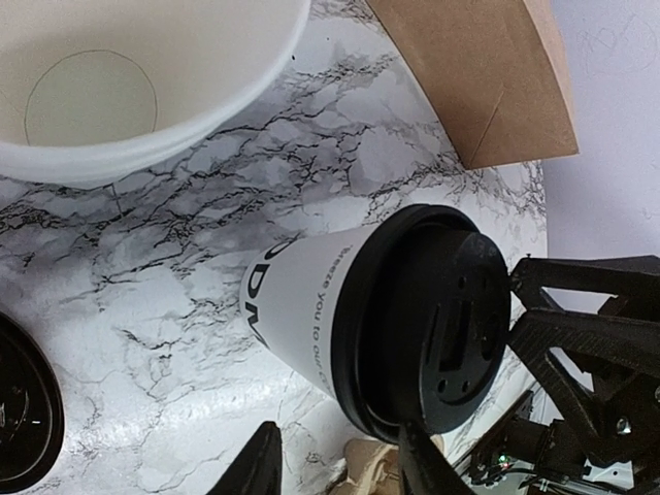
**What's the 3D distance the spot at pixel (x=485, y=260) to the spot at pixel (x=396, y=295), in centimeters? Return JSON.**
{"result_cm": 3.7}

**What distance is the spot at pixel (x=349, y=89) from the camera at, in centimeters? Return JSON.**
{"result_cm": 23.2}

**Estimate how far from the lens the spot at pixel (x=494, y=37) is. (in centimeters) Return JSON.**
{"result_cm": 21.2}

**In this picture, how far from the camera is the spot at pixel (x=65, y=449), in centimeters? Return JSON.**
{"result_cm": 12.2}

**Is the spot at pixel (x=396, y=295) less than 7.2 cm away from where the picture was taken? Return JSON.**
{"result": false}

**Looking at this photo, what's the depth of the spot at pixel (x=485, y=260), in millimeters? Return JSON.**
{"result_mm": 112}

